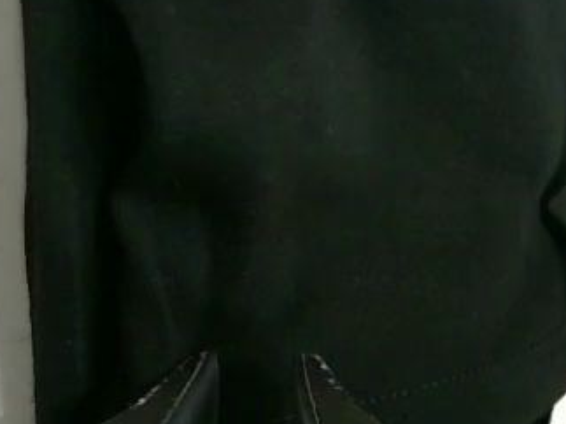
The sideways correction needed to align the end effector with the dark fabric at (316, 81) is 1.5 cm to the right.
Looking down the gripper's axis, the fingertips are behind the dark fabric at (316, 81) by 5.4 cm.
